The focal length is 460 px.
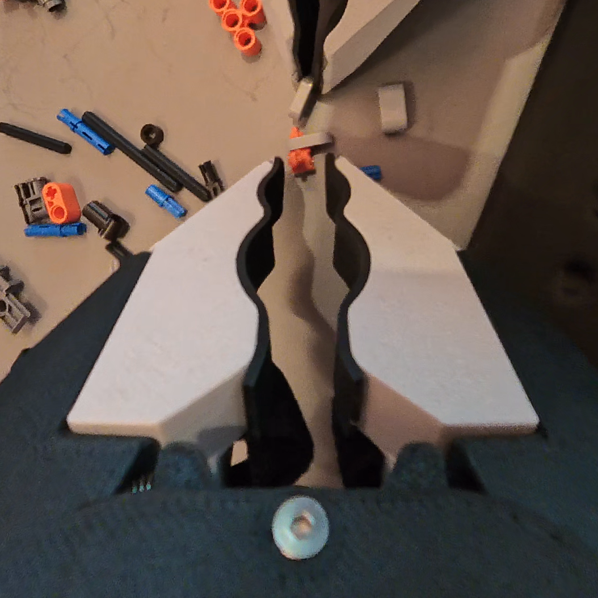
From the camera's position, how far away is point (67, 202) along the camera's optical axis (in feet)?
0.551

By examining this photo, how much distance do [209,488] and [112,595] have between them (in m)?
0.014

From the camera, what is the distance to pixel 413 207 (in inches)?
5.84

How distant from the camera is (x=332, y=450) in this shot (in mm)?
174

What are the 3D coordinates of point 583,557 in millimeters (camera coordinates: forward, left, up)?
(53, -29, -25)

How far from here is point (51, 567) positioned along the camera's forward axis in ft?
0.174

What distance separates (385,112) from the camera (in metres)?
0.136

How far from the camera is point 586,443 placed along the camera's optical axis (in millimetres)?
65

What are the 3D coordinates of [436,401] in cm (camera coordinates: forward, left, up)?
(7.0, -2.0, -1.3)

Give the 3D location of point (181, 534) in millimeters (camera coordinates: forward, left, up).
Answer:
(55, 12, -24)

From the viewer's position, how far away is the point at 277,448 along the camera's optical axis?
0.170 metres

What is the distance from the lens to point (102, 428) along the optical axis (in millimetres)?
68

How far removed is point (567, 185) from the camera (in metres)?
0.119
